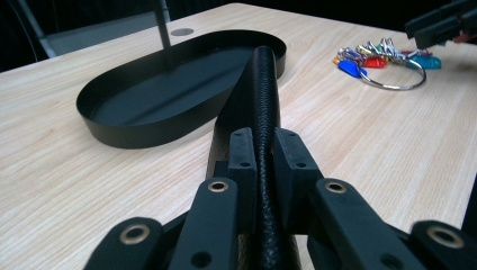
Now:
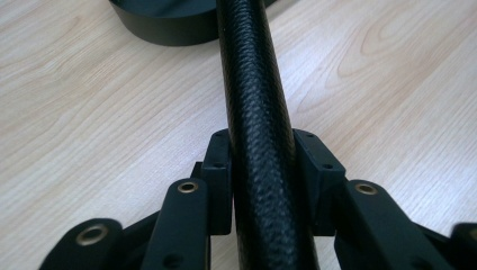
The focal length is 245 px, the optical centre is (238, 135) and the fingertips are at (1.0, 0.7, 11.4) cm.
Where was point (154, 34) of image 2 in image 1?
[118, 139]
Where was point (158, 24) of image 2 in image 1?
[123, 130]
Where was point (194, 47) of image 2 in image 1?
[148, 149]
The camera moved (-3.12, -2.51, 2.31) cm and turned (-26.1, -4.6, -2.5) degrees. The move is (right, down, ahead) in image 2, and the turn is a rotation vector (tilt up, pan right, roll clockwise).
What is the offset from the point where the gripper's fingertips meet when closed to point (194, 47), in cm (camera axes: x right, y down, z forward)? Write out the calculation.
Same point in image 1: (148, 149)
Lens distortion: small
With the camera's turn undone = (148, 149) rotated by (26.1, 4.6, 2.5) degrees = (165, 29)
Shift in x = 165 − 194 = -29 px
Pixels from centre = 165 − 238 = -73 px
Depth = (focal length × move right − pixels from centre × move ahead) / shift = (245 × (-3.12) − (-73) × 2.31) / (-29) = (-764.4 − (-168.63)) / (-29) = -595.77 / (-29) = 20.5 cm
Right of the camera = (x − centre x) × depth / focal length = (194 − 238) × 20.5 / 245 = -3.7 cm
Down from the camera = (y − centre y) × depth / focal length = (47 − 135) × 20.5 / 245 = -7.4 cm
Offset = (right, down, depth) − fingertips = (-3.7, -7.4, 20.5) − (1.0, 0.7, 11.4) = (-4.7, -8.1, 9.1) cm
Would closing now pinch that exact spot? no
